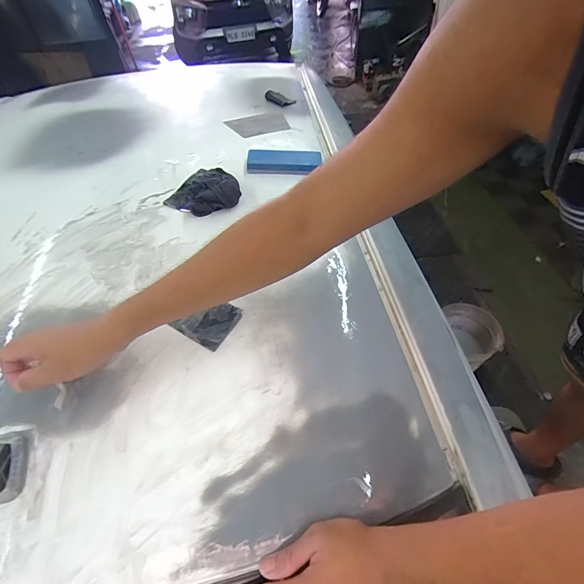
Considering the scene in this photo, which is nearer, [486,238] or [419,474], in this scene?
[419,474]

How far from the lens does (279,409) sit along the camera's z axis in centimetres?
41.8

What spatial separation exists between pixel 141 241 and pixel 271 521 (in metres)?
0.43

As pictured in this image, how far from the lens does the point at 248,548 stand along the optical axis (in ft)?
1.17

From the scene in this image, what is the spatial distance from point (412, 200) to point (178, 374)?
337mm

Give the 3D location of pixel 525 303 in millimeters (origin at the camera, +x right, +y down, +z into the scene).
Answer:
(1362, 66, 2000)

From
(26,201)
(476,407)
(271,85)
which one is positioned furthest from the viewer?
(271,85)

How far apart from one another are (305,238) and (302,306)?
14.7 cm

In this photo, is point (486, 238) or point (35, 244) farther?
point (486, 238)

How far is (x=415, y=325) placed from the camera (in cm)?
48.5

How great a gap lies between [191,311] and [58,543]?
10.67 inches

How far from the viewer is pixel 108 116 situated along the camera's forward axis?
79.4 cm

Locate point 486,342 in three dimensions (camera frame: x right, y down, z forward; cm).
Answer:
(100.5, 25.9, 177.4)

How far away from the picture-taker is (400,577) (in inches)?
12.07

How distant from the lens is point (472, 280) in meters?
2.11

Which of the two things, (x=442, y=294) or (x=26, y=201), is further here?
(x=442, y=294)

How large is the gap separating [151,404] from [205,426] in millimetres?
72

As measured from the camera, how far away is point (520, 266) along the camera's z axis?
2.07 m

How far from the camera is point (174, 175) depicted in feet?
2.21

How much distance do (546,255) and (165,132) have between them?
2222 mm

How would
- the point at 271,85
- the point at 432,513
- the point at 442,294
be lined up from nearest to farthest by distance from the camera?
the point at 432,513, the point at 271,85, the point at 442,294

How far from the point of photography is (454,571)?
10.87 inches

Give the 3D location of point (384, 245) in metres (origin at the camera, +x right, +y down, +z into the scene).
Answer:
(0.147, -0.075, 0.544)
